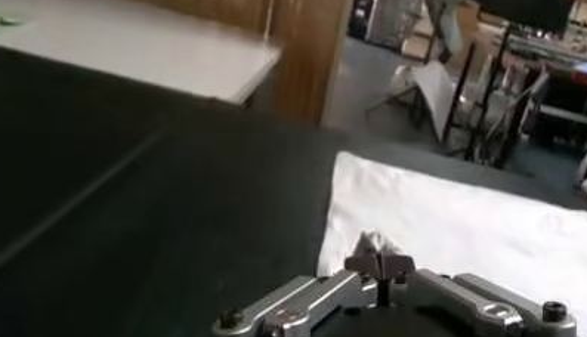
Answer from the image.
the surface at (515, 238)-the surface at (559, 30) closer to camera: the surface at (515, 238)
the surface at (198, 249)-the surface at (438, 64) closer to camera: the surface at (198, 249)
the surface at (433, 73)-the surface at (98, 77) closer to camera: the surface at (98, 77)
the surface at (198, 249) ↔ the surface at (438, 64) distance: 3306 millimeters
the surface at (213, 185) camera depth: 474 millimeters
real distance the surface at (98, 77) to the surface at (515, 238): 556 millimeters
